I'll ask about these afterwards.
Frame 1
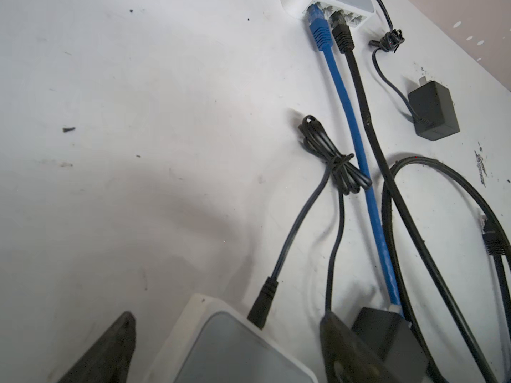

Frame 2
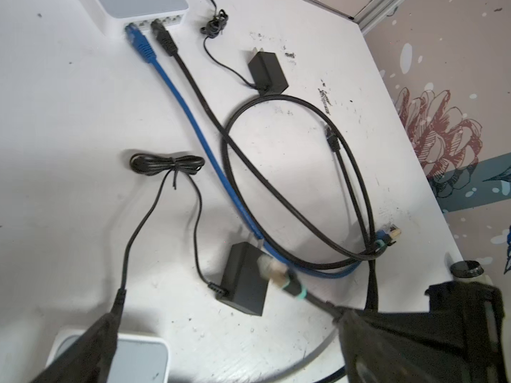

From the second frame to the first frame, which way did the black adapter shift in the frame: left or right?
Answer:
right
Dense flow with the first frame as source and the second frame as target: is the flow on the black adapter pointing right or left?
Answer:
left
